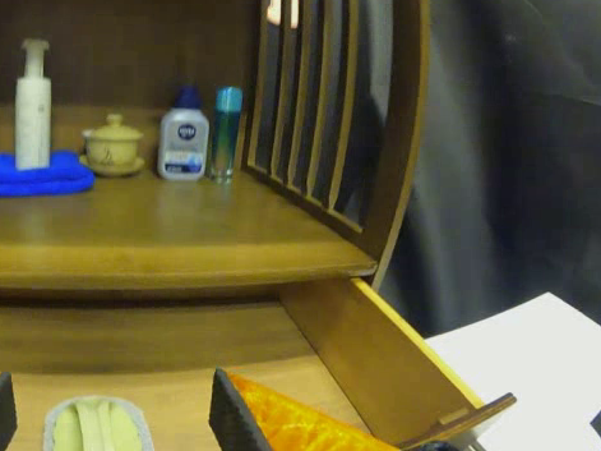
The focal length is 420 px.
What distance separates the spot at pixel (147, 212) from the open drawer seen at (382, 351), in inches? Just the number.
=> 10.5
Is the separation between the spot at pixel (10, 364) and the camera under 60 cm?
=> yes
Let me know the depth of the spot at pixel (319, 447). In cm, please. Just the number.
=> 10.1
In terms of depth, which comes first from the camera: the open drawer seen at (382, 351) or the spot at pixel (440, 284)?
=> open drawer seen at (382, 351)
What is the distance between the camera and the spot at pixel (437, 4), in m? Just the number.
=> 0.956
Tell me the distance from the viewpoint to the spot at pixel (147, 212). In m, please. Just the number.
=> 0.390
